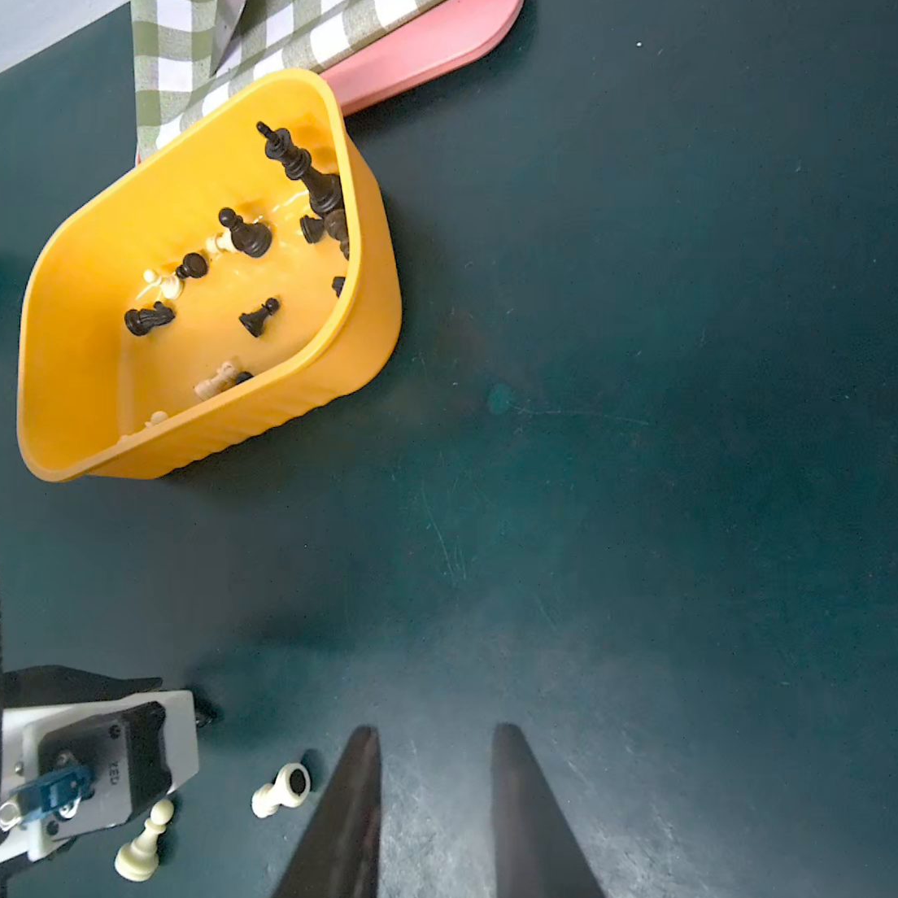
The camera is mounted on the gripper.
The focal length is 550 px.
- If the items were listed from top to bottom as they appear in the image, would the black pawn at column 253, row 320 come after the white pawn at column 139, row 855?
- No.
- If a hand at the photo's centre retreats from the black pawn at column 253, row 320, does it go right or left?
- Right.
